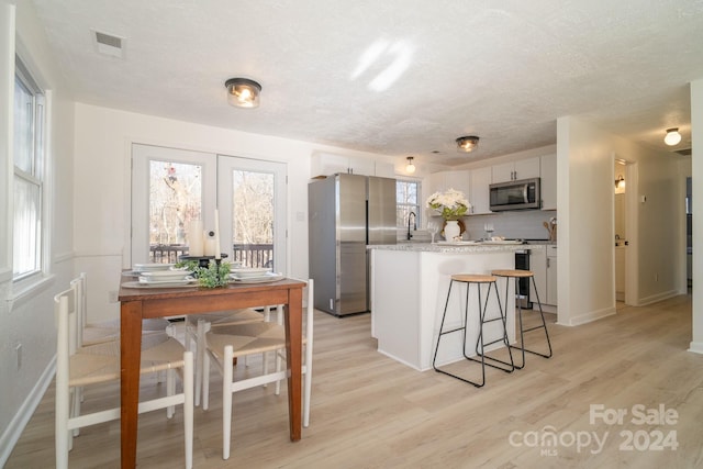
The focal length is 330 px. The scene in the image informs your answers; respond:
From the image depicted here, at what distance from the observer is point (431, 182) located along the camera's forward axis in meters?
6.08

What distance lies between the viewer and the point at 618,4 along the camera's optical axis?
1886 millimetres

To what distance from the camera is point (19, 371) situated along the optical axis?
1.77 meters

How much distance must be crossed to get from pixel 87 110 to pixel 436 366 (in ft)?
13.7

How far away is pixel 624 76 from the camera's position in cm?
276

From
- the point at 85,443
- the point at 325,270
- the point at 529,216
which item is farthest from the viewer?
the point at 529,216

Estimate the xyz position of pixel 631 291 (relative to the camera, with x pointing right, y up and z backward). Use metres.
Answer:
(4.06, -0.83, -4.80)

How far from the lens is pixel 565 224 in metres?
3.71

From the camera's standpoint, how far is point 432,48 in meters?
2.32

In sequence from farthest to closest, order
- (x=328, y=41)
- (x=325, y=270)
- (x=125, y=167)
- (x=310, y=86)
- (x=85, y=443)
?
(x=325, y=270) → (x=125, y=167) → (x=310, y=86) → (x=328, y=41) → (x=85, y=443)

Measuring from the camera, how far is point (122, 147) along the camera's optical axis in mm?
3582

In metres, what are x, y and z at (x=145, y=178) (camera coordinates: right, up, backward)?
(-2.30, 0.63, -3.70)

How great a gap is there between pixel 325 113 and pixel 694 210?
3538 millimetres

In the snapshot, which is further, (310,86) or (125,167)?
(125,167)

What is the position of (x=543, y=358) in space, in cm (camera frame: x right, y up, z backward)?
(160, -103, -276)

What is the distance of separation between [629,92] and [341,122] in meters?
2.83

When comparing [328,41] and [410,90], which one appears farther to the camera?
[410,90]

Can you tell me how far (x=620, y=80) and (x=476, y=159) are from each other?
3042 mm

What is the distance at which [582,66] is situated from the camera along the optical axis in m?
2.58

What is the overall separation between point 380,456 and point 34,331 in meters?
2.18

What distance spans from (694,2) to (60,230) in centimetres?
472

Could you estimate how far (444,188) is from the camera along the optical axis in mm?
5926

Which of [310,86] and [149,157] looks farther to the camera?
[149,157]
